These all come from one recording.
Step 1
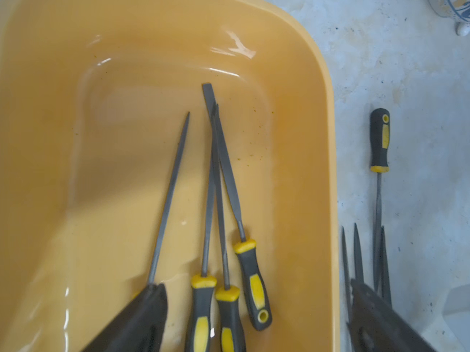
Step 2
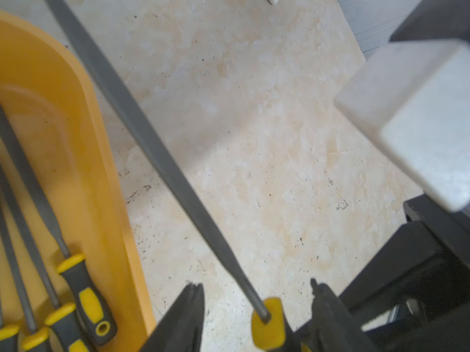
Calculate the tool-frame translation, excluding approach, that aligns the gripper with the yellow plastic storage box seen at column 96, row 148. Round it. 4 in to the left / 1 in up
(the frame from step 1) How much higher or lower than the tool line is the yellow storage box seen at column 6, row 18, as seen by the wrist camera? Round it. 3 in up
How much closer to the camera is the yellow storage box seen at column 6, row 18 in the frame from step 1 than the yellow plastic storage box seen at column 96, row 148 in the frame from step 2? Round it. 2 in
